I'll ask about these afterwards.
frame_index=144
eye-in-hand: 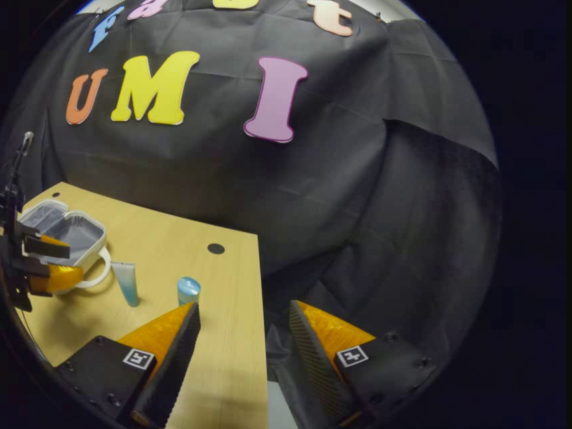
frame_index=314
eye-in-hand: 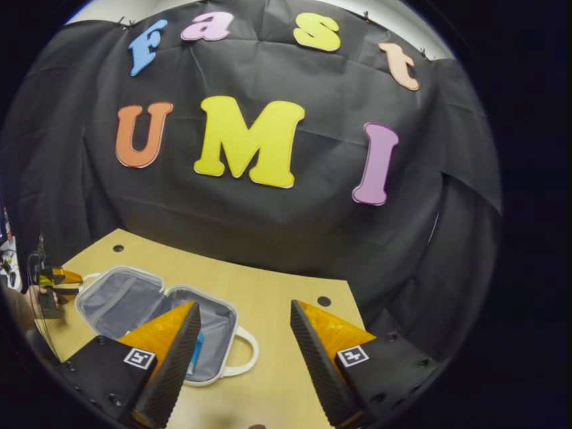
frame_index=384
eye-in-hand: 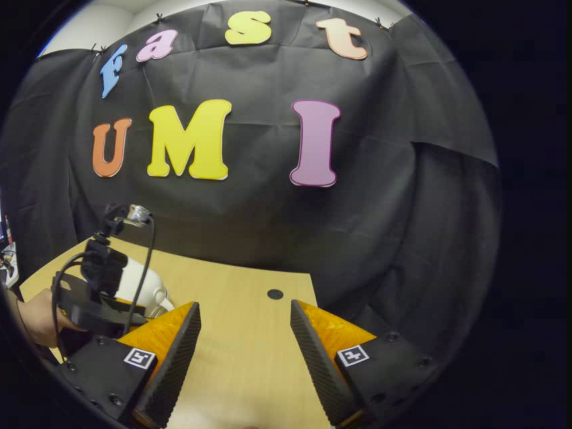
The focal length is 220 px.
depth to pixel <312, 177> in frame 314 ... 72 centimetres.
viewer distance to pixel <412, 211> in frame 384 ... 82 centimetres.
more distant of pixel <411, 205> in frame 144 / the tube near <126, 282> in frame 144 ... Pixel <411, 205> in frame 144.
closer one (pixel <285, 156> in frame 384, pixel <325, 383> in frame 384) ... Pixel <325, 383> in frame 384.
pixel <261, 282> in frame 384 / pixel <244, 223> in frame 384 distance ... 25 centimetres.
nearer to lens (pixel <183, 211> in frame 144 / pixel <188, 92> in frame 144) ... Pixel <188, 92> in frame 144.
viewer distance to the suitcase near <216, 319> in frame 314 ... 53 centimetres.
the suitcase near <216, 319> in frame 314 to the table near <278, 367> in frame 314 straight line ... 23 centimetres.
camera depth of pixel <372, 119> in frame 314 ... 67 centimetres.
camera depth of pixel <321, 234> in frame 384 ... 79 centimetres.
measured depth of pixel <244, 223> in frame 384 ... 78 centimetres.
